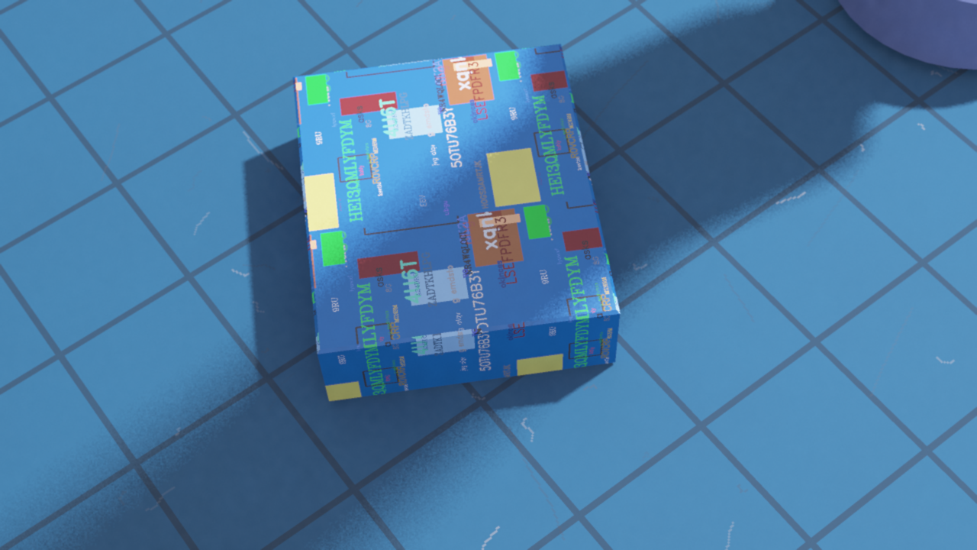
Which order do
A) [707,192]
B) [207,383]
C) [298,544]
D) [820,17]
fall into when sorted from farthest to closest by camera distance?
[820,17] → [707,192] → [207,383] → [298,544]

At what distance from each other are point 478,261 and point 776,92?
117mm

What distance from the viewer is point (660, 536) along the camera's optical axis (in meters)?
0.36

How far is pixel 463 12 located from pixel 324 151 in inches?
3.33

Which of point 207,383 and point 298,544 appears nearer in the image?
point 298,544

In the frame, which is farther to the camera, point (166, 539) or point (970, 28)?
point (970, 28)

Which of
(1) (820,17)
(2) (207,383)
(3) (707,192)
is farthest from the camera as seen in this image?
(1) (820,17)

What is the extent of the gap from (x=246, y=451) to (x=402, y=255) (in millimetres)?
64

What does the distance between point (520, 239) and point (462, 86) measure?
0.05m

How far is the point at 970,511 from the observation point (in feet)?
1.19

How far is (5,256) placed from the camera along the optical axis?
40.9cm

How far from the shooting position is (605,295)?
0.37 meters

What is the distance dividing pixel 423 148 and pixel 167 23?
0.11 m

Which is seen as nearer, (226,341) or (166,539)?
(166,539)

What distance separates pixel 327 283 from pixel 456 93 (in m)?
0.07

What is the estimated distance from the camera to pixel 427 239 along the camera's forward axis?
0.38m

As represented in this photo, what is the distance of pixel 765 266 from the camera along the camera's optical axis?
401mm

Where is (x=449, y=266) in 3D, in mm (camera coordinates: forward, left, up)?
(372, 10, 2)

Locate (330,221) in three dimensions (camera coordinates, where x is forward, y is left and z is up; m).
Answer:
(0.380, 0.041, 0.014)

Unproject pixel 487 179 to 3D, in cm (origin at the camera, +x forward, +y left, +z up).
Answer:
(38.6, 0.0, 2.5)

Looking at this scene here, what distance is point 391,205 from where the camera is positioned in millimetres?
383

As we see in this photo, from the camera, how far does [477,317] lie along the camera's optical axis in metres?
0.36

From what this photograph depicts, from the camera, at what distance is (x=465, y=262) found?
14.67 inches
